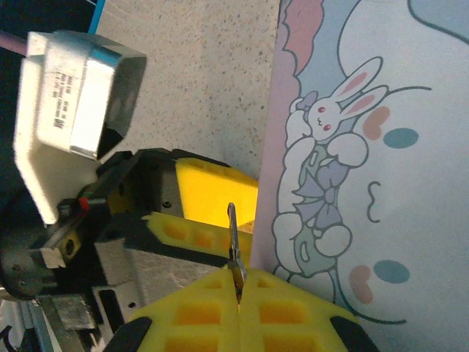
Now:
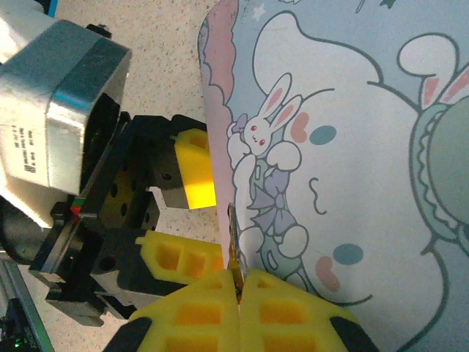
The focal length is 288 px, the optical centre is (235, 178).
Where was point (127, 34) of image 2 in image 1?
[166, 71]
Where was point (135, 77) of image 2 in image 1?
[174, 117]
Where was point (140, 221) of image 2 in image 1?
hidden
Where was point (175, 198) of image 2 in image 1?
hidden
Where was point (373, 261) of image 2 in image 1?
moved
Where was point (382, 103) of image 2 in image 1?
out of view
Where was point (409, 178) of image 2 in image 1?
out of view
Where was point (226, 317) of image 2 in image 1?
on the gripper
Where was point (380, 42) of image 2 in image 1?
out of view
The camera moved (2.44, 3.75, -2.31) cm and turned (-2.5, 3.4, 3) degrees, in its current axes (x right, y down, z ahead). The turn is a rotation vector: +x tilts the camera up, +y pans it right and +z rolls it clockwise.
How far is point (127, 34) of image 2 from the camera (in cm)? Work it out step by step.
In image 1: (166, 71)
Lens distortion: small
Corrected for the turn = (166, 71) rotated by (2.5, -3.4, -3) degrees = (140, 59)
Disparity in y = 59 - 34 = 25 px
Pixels from centre = 59 - 178 = -119 px
Depth = (focal length × move down - pixels from centre × move ahead) / disparity = (288 × 3.75 - (-119) × (-2.31)) / 25 = (1080 - 274.89) / 25 = 805.11 / 25 = 32.2 cm
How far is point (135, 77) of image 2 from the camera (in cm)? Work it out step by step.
In image 1: (174, 117)
Lens distortion: small
Corrected for the turn = (174, 117) rotated by (2.5, -3.4, -3) degrees = (152, 107)
Disparity in y = 107 - 77 = 30 px
Pixels from centre = 107 - 178 = -71 px
Depth = (focal length × move down - pixels from centre × move ahead) / disparity = (288 × 3.75 - (-71) × (-2.31)) / 30 = (1080 - 164.01) / 30 = 915.99 / 30 = 30.5 cm
